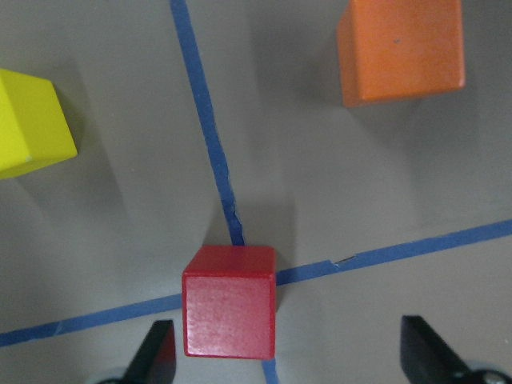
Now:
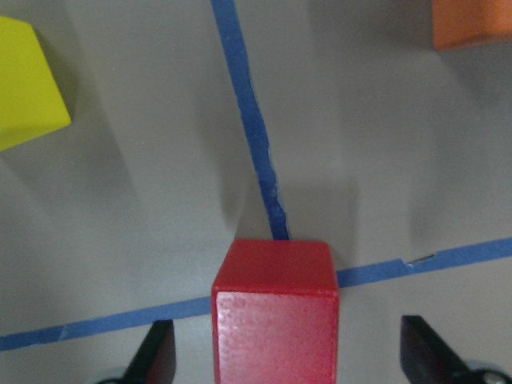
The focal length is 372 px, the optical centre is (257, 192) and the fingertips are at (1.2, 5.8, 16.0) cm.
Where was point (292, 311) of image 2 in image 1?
[240, 290]
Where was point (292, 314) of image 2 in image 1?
[241, 292]
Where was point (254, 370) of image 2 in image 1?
[214, 338]
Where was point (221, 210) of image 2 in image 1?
[192, 223]
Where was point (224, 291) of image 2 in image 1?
[191, 276]
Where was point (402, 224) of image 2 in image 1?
[329, 233]
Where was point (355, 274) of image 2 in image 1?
[296, 272]
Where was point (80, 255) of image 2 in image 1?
[77, 261]
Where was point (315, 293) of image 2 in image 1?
[257, 275]
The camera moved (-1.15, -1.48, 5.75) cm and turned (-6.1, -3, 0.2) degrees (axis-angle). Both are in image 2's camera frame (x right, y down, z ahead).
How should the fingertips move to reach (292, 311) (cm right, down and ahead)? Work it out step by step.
Match in image 1: (240, 290)
Lens distortion: small
With the camera's turn undone = (240, 290) rotated by (6.1, 3, -0.2) degrees = (260, 249)
Shift in y = 249 - 311 = -62 px
Pixels from centre = 249 - 192 = 57 px
Depth = (focal length · move down - pixels from centre · move ahead) / shift = (372 · (-1.48) - 57 · 5.75) / (-62) = (-550.56 - 327.75) / (-62) = -878.31 / (-62) = 14.2 cm
Right of the camera = (x - centre x) · depth / focal length = (292 - 257) · 14.2 / 372 = 1.3 cm
Down from the camera = (y - centre y) · depth / focal length = (311 - 192) · 14.2 / 372 = 4.5 cm
From the fingertips = (right, down, depth) - fingertips = (1.3, 4.5, 14.2) - (1.2, 5.8, 16.0) = (0.1, -1.3, -1.8) cm
Between the fingers? maybe
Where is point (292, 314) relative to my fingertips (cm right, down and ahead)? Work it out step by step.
Match in image 1: (241, 292)
Lens distortion: small
With the camera's turn undone = (241, 292) rotated by (6.1, 3, -0.2) degrees = (261, 251)
Shift in y = 251 - 314 = -63 px
Pixels from centre = 251 - 192 = 59 px
Depth = (focal length · move down - pixels from centre · move ahead) / shift = (372 · (-1.48) - 59 · 5.75) / (-63) = (-550.56 - 339.25) / (-63) = -889.81 / (-63) = 14.1 cm
Right of the camera = (x - centre x) · depth / focal length = (292 - 257) · 14.1 / 372 = 1.3 cm
Down from the camera = (y - centre y) · depth / focal length = (314 - 192) · 14.1 / 372 = 4.6 cm
From the fingertips = (right, down, depth) - fingertips = (1.3, 4.6, 14.1) - (1.2, 5.8, 16.0) = (0.1, -1.2, -1.9) cm
Between the fingers? maybe
